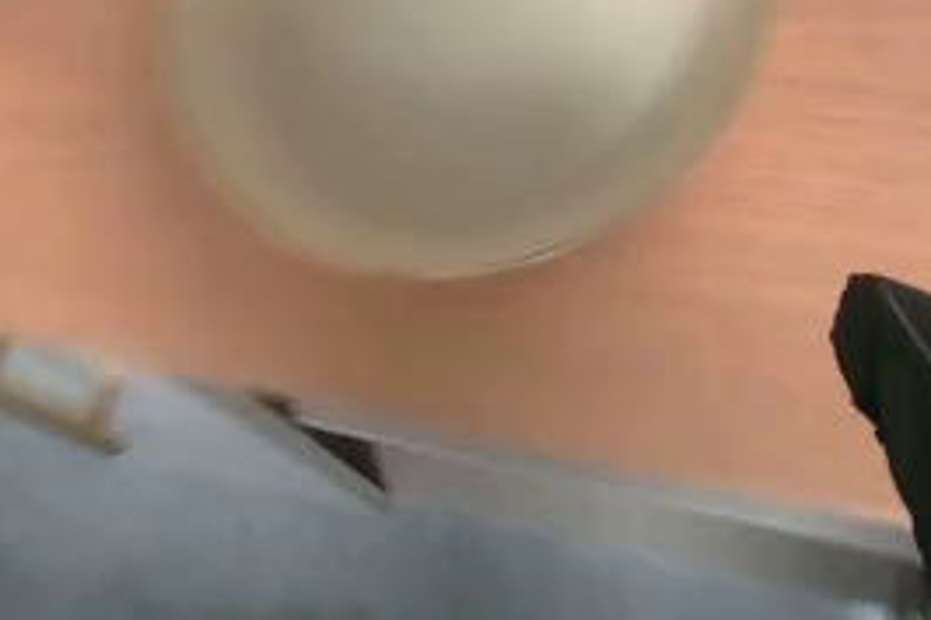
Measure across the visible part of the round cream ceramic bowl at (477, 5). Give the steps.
Actual size ~ 15.2 cm
Edge pixels: (173, 5), (768, 5)
Apparent size = 768 - 173 = 595 px
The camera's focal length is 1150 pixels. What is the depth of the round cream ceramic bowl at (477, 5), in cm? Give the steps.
Depth = focal length * actual size / apparent size = 1150 * 15.2 / 595 = 29.4 cm
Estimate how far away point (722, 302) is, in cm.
26.3
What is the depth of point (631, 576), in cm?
98.9
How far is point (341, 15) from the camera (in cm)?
30.4
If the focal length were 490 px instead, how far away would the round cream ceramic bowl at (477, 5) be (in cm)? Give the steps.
Depth = focal length * actual size / apparent size = 490 * 15.2 / 595 = 12.5 cm
